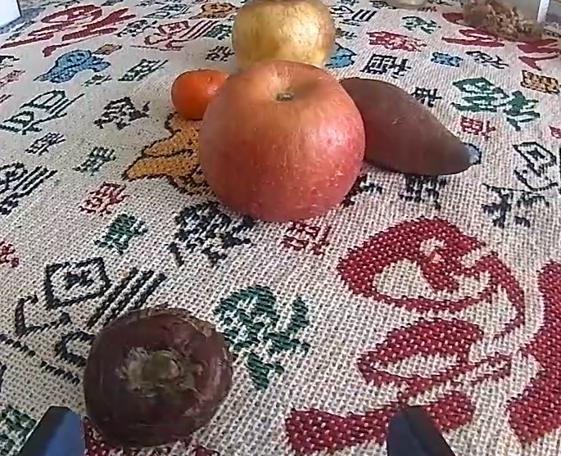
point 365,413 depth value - 6 inches
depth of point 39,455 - 3 inches
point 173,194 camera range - 9 inches
